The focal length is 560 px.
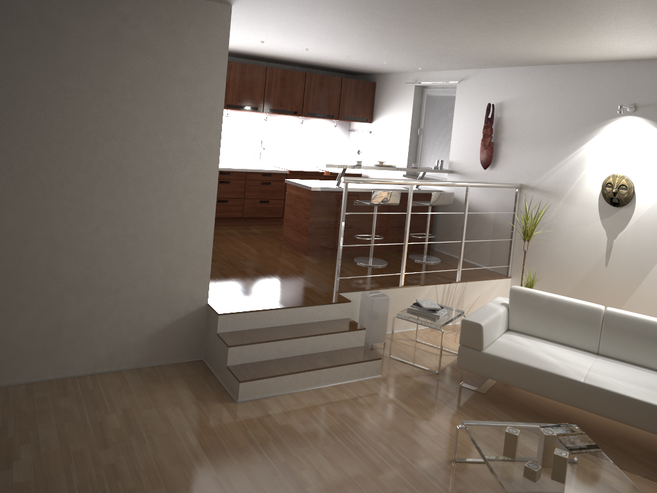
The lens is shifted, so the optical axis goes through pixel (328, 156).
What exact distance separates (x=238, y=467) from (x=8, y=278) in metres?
1.97

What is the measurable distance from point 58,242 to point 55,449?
4.31ft

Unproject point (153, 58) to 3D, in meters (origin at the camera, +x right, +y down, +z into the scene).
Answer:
(-1.27, -0.72, 4.09)

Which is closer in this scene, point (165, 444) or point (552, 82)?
point (165, 444)

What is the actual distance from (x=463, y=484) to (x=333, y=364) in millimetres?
1323

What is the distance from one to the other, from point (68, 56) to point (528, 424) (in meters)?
3.78

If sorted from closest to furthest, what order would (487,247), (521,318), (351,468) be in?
(351,468) → (521,318) → (487,247)

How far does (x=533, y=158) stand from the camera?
6095mm

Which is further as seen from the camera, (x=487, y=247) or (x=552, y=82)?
(x=487, y=247)

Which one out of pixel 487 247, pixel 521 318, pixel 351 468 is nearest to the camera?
pixel 351 468

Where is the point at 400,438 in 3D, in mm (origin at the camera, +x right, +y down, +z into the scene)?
(463, 1804, 3602)

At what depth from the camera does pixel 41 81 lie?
3.73 meters

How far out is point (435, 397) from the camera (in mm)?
4198

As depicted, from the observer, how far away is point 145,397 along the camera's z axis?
3.82m

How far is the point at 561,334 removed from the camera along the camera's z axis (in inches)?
175

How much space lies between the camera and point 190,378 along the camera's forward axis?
415cm

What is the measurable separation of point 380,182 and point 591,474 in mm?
2833

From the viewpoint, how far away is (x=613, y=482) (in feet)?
9.53

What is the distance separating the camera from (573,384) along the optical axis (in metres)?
3.83

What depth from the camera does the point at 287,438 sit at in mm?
3474

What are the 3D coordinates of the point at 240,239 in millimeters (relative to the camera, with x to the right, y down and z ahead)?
(-1082, 1019, 6941)

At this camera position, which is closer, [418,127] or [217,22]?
[217,22]

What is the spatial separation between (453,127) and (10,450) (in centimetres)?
564
